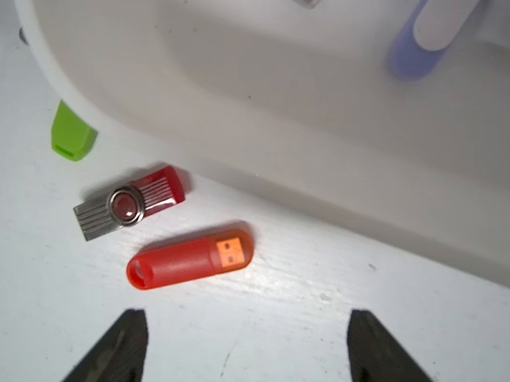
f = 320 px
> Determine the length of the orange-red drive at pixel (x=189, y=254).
approx. 2.5 inches
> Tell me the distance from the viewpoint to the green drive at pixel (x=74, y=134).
approx. 5.9 inches
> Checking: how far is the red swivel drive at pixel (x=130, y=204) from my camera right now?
approx. 5.8 inches
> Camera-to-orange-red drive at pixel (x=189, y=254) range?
approx. 5.9 inches
